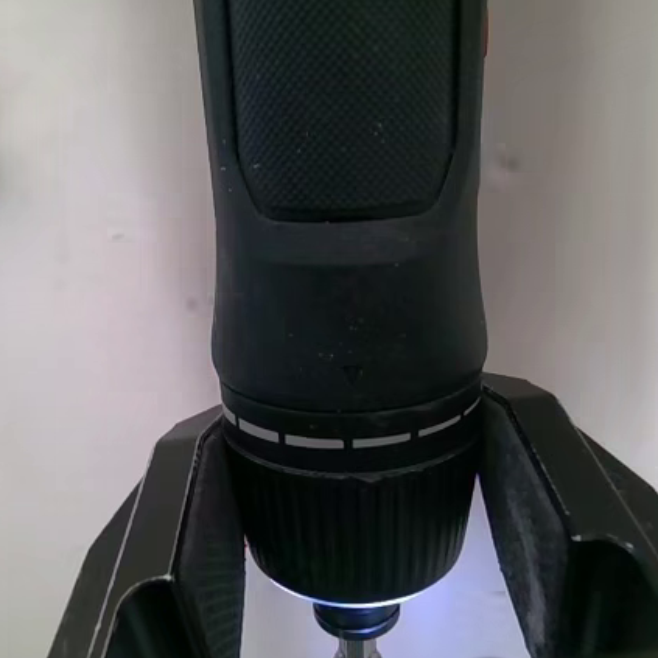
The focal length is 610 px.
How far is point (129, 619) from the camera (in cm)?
6.1
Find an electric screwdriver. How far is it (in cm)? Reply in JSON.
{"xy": [343, 98], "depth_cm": 6.4}
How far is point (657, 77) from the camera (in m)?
0.09
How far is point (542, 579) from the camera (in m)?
0.07
